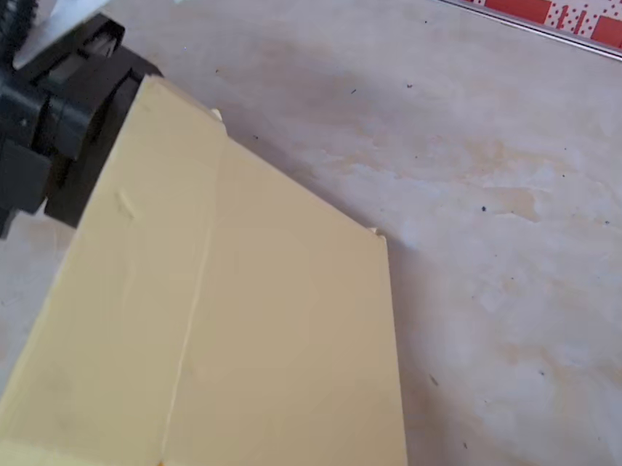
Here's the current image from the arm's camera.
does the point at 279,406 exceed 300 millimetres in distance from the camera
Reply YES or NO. NO.
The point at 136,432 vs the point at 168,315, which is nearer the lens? point at 136,432
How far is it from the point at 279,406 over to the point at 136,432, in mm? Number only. 52
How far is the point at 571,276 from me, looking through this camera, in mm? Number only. 297
